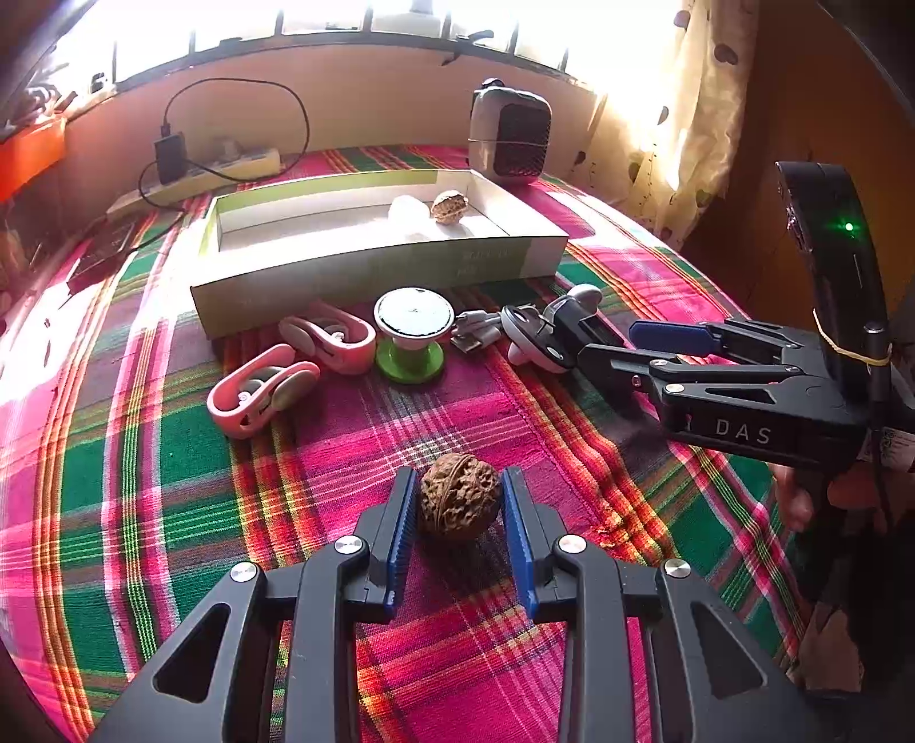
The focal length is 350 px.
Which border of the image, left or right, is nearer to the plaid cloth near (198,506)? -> Left
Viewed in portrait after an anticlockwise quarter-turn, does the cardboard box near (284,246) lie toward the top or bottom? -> Bottom
